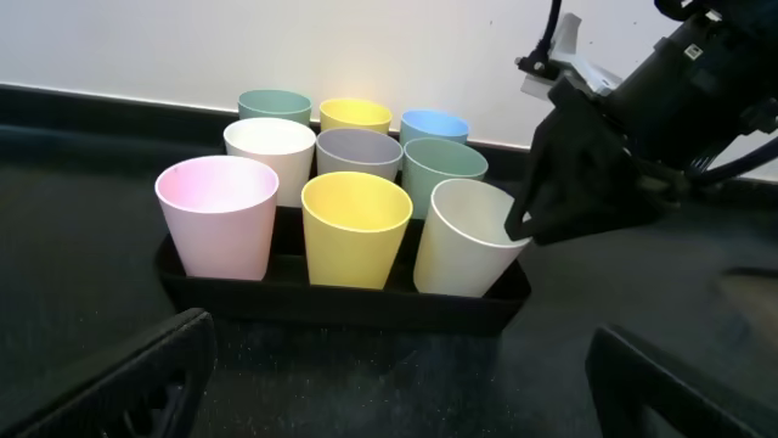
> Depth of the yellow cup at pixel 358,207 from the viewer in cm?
Estimated at 30 centimetres.
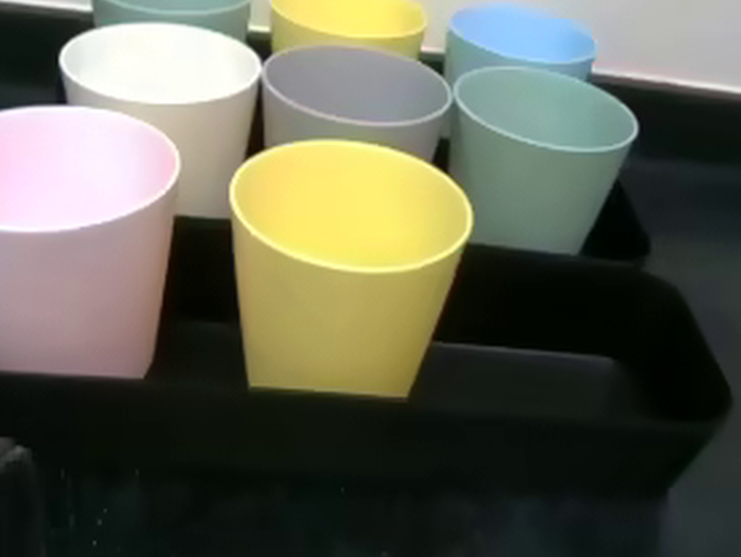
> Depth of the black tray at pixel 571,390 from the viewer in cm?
Estimated at 34 centimetres.
